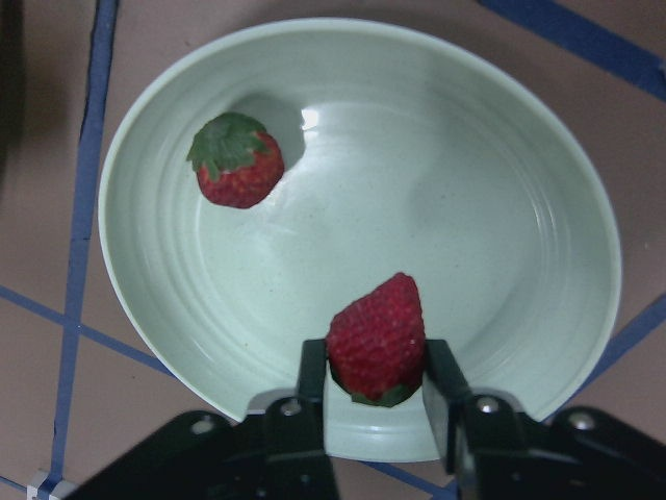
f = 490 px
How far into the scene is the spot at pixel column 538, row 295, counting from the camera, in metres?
approx. 0.184 metres
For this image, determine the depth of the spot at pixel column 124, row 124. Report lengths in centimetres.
approx. 16.5 centimetres
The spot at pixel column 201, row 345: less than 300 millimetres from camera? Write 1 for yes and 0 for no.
1
